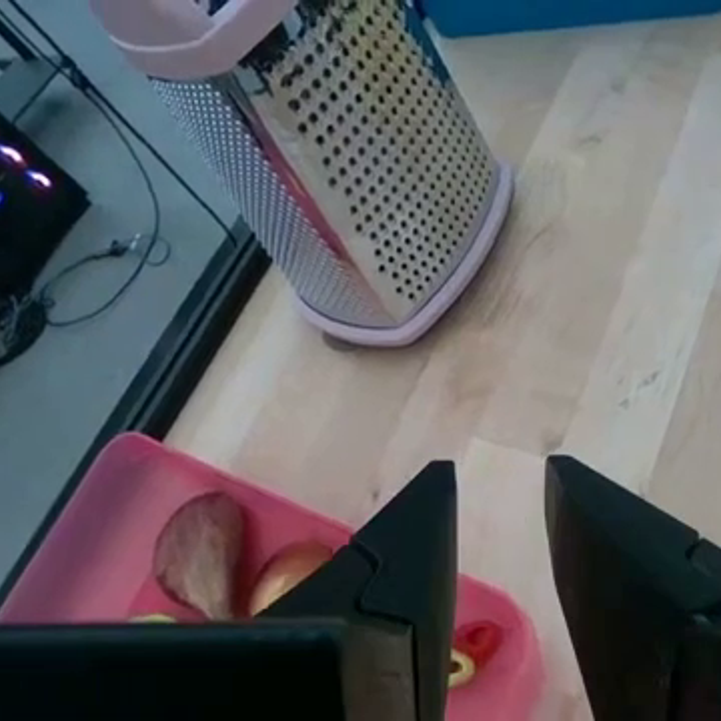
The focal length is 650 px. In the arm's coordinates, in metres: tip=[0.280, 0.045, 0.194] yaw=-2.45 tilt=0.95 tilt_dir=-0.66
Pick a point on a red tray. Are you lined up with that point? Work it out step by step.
Red tray: pixel (89, 551)
Where the gripper would land if lowered straight down: (605, 664)
Gap right in the image ≈ -0.288 m
Gap up in the image ≈ 0.071 m
Image right, in the arm's axes = (cos(yaw), sin(yaw)) = (cos(-2.45), sin(-2.45)) = (-0.770, -0.638)
Image up, in the arm's axes = (-sin(yaw), cos(yaw)) = (0.638, -0.770)
Move = gap right * image right + gap up * image up = -0.288 * (-0.770, -0.638) + 0.071 * (0.638, -0.770) = (0.267, 0.129) m
Goal = tip + move = (0.280, 0.045) + (0.267, 0.129) = (0.547, 0.174) m
Distance to move = sqrt(0.267^2 + 0.129^2) = 0.297 m
Lined up (within 0.02 m)? 0.297 >= 0.02, so no
